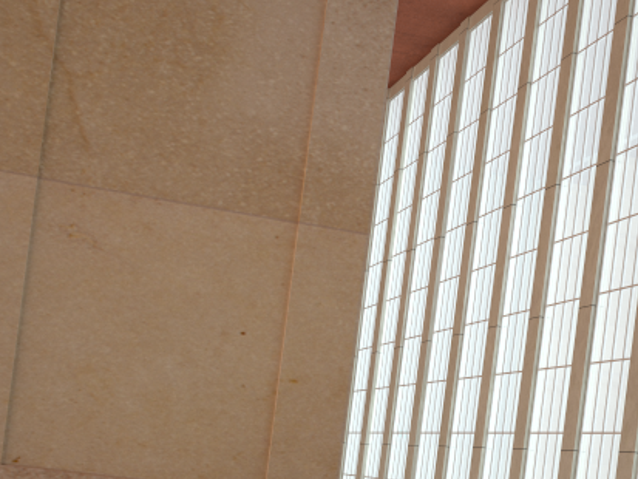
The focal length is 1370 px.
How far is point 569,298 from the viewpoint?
1358 inches

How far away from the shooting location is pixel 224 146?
1046 centimetres

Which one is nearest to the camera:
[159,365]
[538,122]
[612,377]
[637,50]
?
[159,365]

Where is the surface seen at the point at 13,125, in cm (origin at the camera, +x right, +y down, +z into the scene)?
(-217, -78, 1010)

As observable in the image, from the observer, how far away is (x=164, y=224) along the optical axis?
10.3 meters

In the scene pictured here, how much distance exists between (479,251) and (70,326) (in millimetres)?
32862

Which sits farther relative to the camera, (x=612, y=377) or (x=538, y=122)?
(x=538, y=122)

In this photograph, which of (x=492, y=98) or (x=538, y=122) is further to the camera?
(x=492, y=98)

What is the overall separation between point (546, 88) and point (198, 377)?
98.6 feet

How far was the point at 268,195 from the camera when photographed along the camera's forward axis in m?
10.5

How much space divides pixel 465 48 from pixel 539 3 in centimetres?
665

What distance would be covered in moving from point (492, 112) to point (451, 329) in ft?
22.4

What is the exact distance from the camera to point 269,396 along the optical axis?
10.3m

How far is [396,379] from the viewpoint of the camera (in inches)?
1905

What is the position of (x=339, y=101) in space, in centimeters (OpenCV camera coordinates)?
(16, -103, 1067)

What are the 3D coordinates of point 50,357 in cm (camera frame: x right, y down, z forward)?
(-194, 86, 996)

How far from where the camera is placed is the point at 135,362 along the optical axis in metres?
10.1

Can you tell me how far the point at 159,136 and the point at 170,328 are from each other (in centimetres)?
140

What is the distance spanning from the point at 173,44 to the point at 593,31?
89.5 ft

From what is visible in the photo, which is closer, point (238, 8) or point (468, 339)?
point (238, 8)

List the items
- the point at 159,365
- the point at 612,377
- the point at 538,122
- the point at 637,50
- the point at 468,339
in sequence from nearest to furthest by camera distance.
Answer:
the point at 159,365 → the point at 612,377 → the point at 637,50 → the point at 538,122 → the point at 468,339

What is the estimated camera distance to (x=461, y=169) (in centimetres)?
4555

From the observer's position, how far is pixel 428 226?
4807 centimetres
